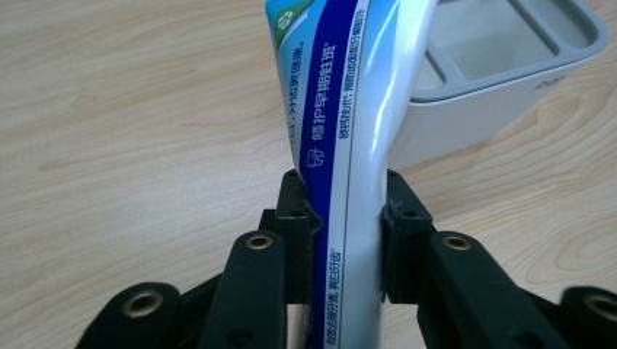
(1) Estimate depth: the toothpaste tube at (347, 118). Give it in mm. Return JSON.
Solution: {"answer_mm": 76}
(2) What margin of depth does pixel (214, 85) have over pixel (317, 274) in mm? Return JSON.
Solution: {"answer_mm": 222}
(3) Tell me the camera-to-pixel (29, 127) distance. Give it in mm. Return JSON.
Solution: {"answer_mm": 272}
